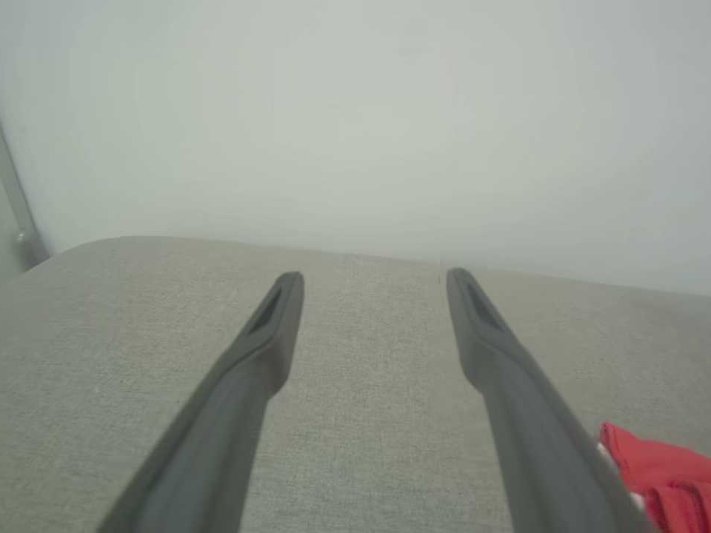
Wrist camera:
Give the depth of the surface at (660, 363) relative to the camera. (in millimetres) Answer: 320 millimeters from the camera.
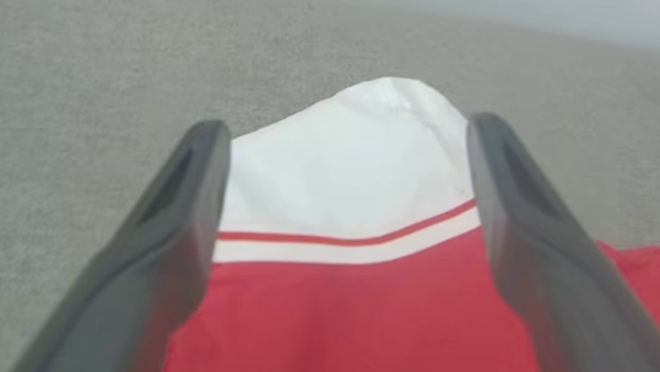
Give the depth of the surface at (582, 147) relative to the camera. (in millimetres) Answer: 366 millimeters from the camera.
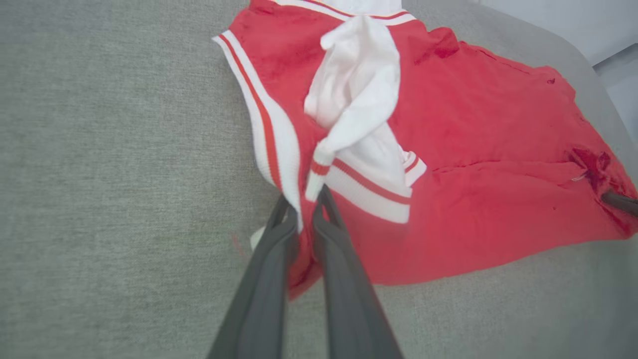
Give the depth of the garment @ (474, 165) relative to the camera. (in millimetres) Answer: 215 millimeters from the camera.
